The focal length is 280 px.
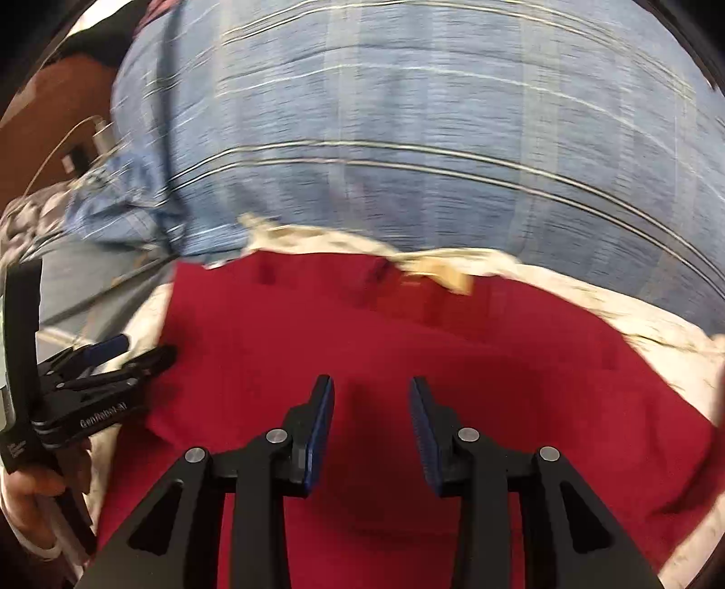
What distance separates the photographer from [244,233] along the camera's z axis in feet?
0.981

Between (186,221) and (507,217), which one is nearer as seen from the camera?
(507,217)

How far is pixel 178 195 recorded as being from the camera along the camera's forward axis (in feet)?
0.931

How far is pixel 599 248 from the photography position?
0.585 ft

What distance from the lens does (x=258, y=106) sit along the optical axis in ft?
0.661

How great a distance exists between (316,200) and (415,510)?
245 millimetres

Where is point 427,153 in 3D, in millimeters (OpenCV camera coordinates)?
(46, -121, 190)

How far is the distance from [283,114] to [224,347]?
0.208 metres

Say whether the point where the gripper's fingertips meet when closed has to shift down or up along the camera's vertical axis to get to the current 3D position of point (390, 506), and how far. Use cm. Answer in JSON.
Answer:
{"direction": "down", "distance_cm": 4.9}

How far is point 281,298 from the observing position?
7.07 inches

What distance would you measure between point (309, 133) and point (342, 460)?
24.3 cm

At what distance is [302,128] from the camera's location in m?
0.204

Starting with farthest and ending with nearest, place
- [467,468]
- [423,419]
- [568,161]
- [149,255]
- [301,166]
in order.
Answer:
[149,255]
[301,166]
[568,161]
[423,419]
[467,468]

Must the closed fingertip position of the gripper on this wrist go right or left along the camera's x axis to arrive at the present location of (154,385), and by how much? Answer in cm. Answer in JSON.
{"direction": "left", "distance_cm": 15.1}

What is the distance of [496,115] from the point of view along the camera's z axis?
158 mm

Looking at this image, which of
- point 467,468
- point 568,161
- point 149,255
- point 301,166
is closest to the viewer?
point 467,468

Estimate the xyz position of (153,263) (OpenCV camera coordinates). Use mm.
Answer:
(-294, -64, 295)

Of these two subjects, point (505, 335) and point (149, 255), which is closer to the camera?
point (505, 335)

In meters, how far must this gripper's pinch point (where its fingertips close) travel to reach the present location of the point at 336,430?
0.027

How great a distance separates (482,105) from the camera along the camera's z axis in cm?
15.7

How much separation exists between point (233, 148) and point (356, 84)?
140 millimetres

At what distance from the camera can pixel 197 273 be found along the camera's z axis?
0.660 ft

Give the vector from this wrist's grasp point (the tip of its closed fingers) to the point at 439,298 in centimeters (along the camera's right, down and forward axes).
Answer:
(4.7, -4.4, 5.6)

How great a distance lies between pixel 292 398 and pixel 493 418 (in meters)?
0.102

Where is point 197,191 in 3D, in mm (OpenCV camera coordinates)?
(-208, -144, 272)

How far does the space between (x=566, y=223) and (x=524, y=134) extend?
0.263 ft

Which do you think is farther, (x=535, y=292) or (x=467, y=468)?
(x=535, y=292)
